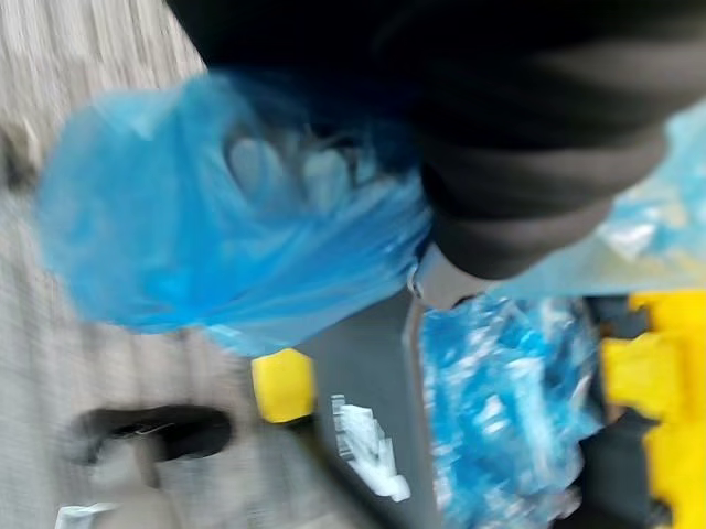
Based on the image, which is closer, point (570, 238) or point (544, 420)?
point (570, 238)

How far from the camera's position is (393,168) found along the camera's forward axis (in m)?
0.083

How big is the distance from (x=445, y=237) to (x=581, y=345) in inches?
11.93

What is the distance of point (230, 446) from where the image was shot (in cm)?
50.9

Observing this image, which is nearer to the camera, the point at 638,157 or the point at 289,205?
the point at 638,157

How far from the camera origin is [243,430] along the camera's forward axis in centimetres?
52.0

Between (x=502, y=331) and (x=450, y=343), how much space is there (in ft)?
0.145

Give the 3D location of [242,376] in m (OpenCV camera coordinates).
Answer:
(-0.191, 0.161, 0.523)

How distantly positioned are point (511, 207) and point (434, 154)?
0.017 metres

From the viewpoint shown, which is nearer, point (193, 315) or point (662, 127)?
point (662, 127)

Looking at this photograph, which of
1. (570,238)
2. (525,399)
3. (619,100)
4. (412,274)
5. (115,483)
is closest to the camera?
(619,100)

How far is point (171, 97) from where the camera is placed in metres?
0.086

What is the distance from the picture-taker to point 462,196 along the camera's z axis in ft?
0.214

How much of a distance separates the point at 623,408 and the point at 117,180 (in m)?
0.431

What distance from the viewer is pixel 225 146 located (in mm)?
84

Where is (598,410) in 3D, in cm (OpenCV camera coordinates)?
(23.0, 13.5, 33.3)

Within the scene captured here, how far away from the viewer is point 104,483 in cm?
38.8

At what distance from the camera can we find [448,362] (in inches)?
9.68

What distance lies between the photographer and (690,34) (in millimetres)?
36

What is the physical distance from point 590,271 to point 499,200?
8.2cm

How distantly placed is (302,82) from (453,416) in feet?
0.806

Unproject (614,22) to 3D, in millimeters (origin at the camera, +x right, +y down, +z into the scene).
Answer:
(27, -27, 36)

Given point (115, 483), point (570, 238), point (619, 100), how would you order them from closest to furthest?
point (619, 100) < point (570, 238) < point (115, 483)
